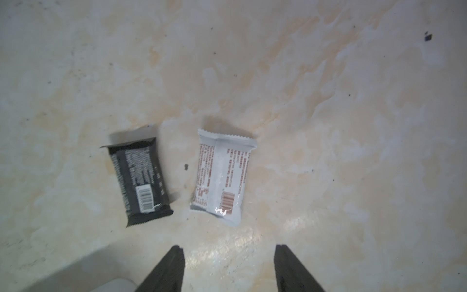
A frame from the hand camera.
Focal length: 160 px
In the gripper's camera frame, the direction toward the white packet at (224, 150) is up.
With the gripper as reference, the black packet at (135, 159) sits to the left.
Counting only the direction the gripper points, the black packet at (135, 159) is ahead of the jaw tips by 7 centimeters.
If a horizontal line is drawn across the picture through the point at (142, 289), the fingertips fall above it.
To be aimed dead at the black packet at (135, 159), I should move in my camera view up.
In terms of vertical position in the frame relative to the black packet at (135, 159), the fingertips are further down.
